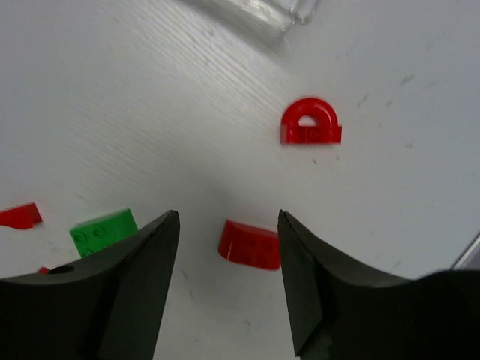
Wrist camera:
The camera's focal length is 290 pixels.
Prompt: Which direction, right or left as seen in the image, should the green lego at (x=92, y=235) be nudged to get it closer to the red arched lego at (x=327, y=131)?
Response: right

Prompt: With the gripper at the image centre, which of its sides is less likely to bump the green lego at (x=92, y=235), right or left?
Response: right

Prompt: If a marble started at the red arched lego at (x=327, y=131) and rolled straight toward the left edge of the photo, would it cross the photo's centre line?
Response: yes

